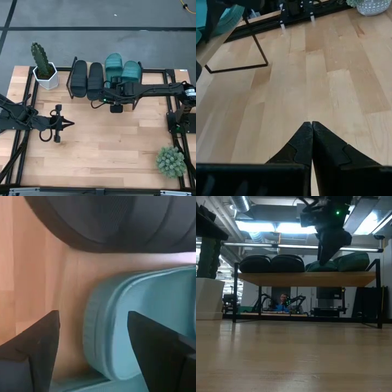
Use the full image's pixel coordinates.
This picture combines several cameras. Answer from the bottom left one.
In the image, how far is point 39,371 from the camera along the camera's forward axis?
0.250ft

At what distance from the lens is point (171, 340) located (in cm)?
7.6

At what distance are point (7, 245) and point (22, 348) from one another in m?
0.21

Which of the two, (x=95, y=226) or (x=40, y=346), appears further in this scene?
(x=95, y=226)

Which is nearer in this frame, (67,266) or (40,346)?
(40,346)

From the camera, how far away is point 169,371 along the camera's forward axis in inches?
2.81

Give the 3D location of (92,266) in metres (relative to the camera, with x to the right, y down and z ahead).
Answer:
(-0.011, -0.051, 0.327)

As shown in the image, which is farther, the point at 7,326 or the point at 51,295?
the point at 51,295

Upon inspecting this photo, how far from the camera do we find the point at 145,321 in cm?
9.5

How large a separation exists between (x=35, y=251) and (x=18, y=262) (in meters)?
0.03

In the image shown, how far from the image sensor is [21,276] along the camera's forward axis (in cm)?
24.6

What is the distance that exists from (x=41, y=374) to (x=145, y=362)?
50mm

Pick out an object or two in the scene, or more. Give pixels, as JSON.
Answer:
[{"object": "black slide", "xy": [135, 217]}]

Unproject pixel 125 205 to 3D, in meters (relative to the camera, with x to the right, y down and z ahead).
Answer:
(0.014, -0.046, 0.093)

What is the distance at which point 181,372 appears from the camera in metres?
0.07

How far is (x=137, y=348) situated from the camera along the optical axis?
9.9 cm

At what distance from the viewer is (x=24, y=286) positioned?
0.25m

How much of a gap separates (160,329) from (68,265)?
0.23 m
